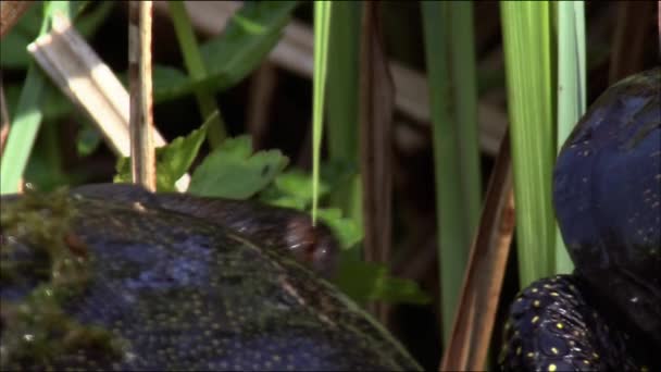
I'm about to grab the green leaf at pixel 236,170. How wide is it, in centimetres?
2.4 cm or so.

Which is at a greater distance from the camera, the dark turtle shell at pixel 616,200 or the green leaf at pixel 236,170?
Looks like the green leaf.

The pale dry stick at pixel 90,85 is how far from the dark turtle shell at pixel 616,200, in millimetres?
~252 mm

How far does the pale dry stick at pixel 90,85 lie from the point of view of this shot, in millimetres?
That's 812 mm.

